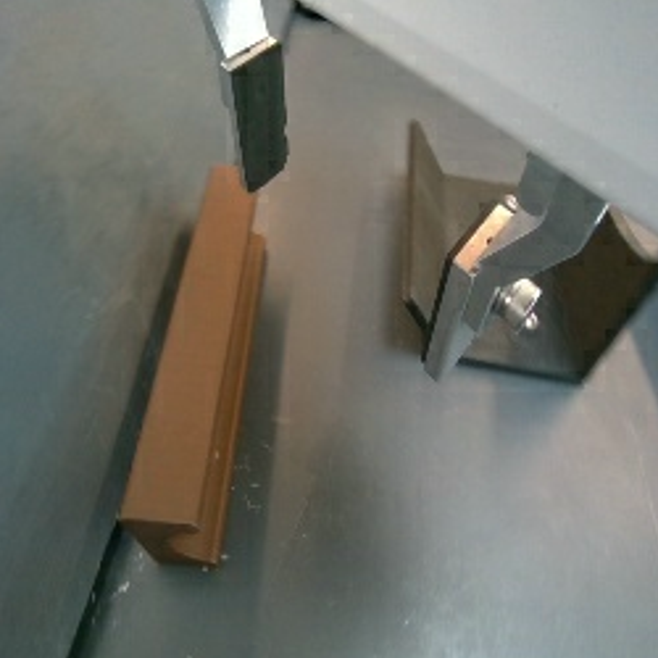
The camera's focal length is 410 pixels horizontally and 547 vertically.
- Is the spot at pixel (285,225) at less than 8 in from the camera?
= no
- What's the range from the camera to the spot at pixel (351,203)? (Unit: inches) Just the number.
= 11.4
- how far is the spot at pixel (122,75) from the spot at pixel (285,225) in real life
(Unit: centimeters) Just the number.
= 11.7
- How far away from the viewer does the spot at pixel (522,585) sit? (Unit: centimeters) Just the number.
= 18.2
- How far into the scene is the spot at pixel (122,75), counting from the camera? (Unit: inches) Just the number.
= 9.4
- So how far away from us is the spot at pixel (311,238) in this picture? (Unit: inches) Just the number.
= 10.8
